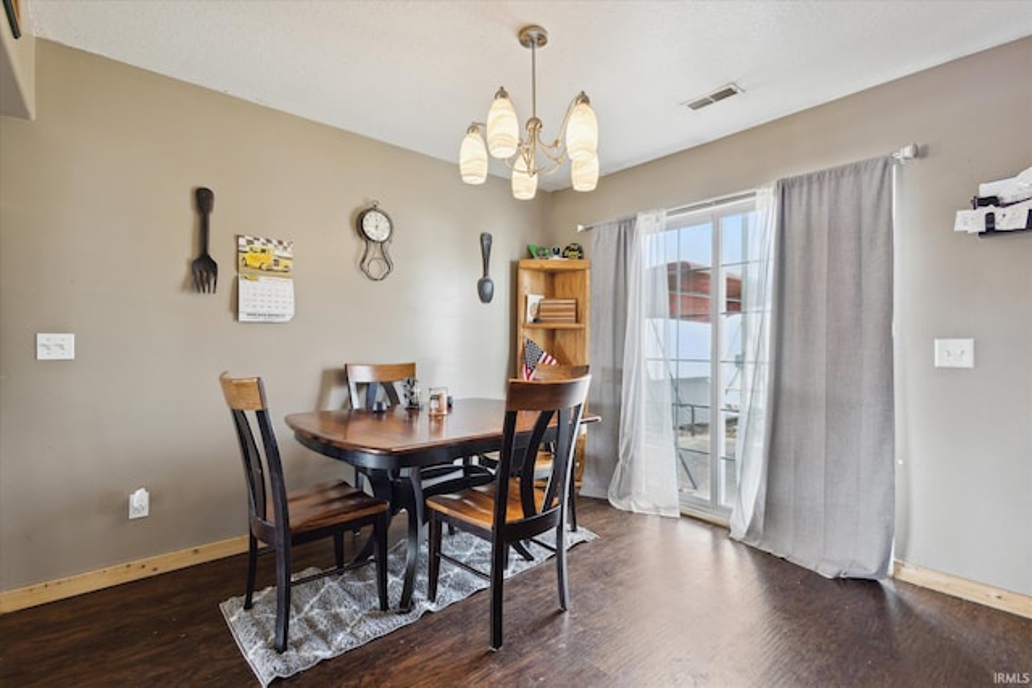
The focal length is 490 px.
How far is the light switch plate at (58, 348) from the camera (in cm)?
215.2
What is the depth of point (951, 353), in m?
2.209
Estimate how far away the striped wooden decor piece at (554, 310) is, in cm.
389.8
